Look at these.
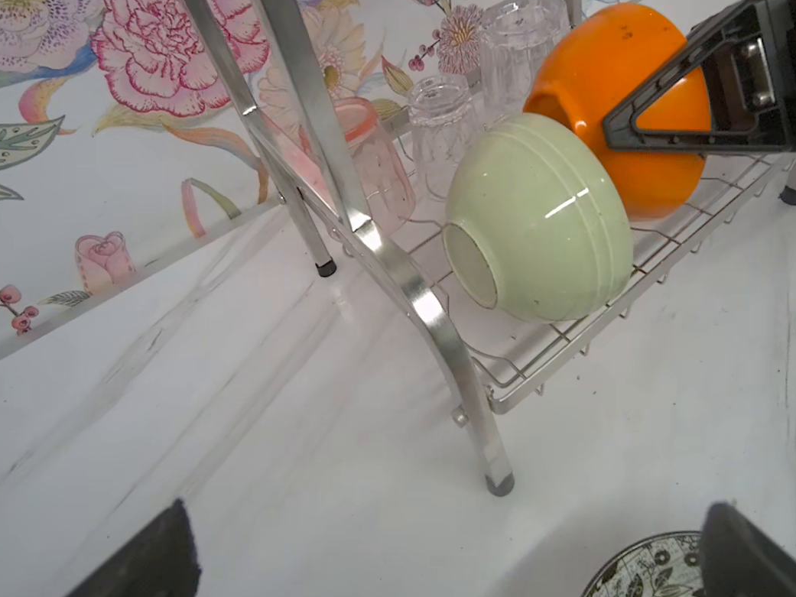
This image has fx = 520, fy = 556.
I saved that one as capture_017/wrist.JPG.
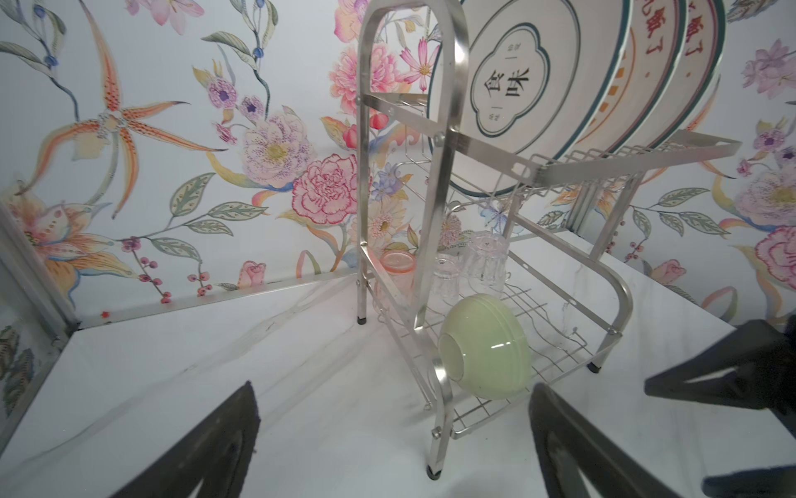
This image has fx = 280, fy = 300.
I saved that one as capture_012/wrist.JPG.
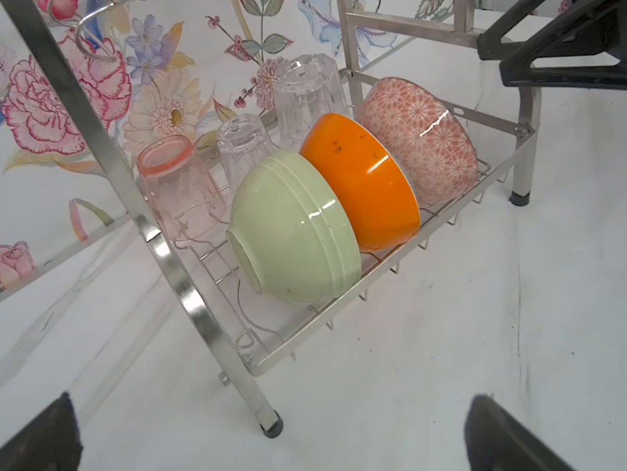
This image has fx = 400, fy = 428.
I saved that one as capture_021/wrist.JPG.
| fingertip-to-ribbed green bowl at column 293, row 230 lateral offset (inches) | 0.7 right |
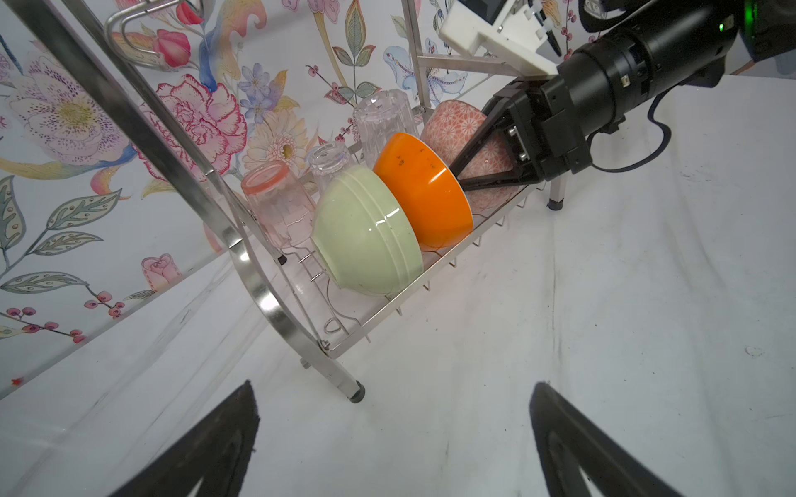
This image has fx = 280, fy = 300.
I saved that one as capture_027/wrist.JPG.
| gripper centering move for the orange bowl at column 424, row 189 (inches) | 1.1 right and 0.8 up |
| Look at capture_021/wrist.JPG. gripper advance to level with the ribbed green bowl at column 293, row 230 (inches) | 6.3 |
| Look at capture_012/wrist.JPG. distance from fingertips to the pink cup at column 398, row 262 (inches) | 12.8 |
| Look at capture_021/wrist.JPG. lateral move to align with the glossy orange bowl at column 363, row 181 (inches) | 2.6 right |
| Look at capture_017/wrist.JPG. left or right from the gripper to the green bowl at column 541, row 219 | right |
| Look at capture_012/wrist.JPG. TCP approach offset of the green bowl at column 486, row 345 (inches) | 6.2 |
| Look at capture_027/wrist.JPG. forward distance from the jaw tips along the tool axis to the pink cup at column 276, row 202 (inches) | 9.6 |
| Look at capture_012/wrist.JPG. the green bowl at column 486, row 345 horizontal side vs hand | right |
